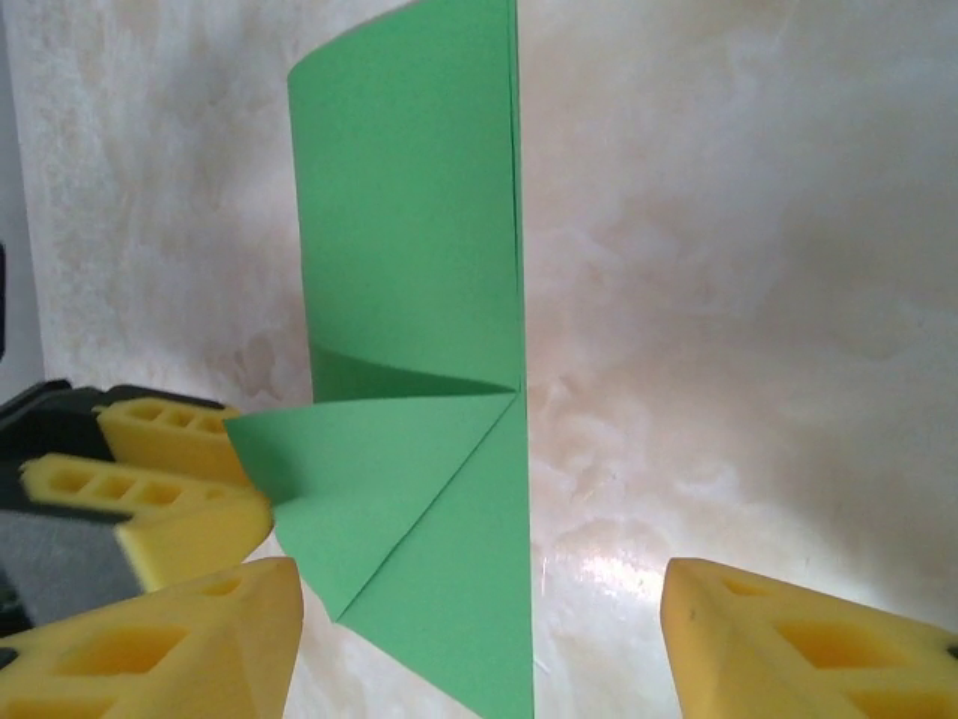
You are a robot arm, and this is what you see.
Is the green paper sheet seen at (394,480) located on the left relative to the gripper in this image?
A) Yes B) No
A)
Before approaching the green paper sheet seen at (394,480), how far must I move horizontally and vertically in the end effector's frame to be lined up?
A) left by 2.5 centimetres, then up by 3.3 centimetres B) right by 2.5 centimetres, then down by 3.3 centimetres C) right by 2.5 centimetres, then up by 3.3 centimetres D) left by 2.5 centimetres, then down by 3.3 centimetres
D)
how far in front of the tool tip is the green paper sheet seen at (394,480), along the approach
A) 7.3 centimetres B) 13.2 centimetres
A)
